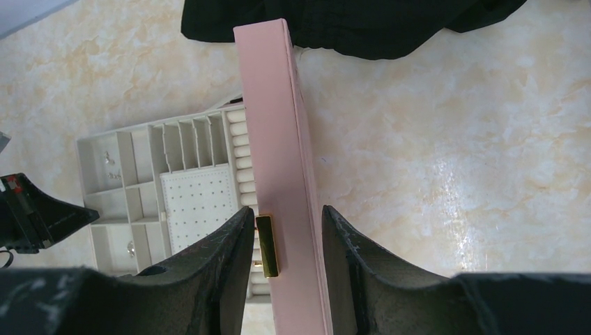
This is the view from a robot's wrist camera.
Prompt: Which way must you shift to be aligned with the black cloth located at (348, 21): left or right?
Response: right

Prompt: Tell me the sideways distance I'd have to cover to line up with the lid located at (272, 105). Report lengths in centimetres.
Response: left by 0.8 cm

Prompt: Find the distance between the lid located at (272, 105) and the camera. Report lengths in centimetres.
Response: approximately 14.9 cm

Prompt: What advance is still needed to bring the fingertips level with the black cloth located at (348, 21) (centimetres)?
Response: approximately 24.3 cm

